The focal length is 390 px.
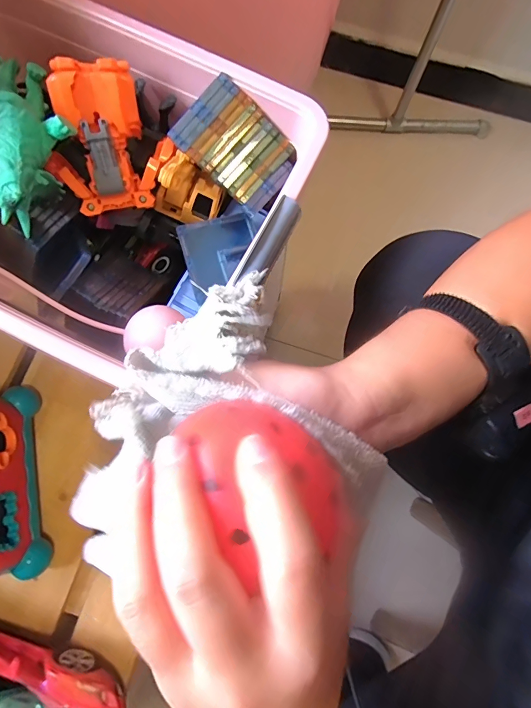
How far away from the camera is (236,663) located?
14.5 cm

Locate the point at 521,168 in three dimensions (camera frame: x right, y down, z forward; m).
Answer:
(0.710, -0.513, 1.093)

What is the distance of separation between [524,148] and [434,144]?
24.4 centimetres

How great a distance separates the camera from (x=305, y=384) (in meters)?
0.233

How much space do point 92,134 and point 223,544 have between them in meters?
0.344

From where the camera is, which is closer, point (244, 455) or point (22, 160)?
point (244, 455)

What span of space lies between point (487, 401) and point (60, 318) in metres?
0.343

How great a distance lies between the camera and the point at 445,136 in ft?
3.341

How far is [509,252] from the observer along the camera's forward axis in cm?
28.7

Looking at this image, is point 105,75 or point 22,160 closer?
point 22,160

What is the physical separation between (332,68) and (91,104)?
95.8cm

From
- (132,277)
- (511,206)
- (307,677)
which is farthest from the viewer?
(511,206)

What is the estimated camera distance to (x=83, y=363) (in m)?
0.267

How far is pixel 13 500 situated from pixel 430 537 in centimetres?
66.0

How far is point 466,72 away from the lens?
3.233ft

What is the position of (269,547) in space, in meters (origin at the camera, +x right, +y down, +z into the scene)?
(0.001, 0.072, 0.147)

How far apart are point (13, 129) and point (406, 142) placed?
1018 millimetres

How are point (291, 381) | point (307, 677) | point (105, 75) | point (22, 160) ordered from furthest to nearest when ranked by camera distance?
point (105, 75), point (22, 160), point (291, 381), point (307, 677)

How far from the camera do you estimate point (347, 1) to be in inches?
35.62

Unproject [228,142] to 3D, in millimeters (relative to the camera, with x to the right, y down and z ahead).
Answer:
(-32, -184, 342)

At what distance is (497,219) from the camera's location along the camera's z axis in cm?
122.1

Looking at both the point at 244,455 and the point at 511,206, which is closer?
the point at 244,455

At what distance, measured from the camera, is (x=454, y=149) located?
1054 mm
